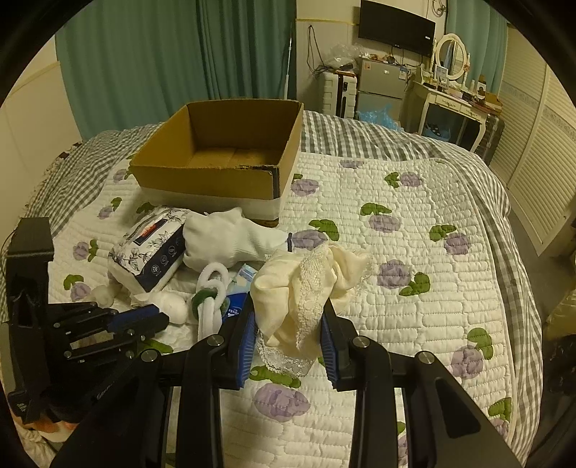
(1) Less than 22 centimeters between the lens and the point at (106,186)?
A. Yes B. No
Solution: B
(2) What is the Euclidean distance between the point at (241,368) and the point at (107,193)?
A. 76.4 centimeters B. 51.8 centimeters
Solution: B
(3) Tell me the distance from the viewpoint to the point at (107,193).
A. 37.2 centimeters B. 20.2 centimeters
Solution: A
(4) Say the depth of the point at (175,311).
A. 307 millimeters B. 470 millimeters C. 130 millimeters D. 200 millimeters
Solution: D
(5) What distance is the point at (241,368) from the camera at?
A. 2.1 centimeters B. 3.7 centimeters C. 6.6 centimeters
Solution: C
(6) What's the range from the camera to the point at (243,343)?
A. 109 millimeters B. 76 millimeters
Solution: B
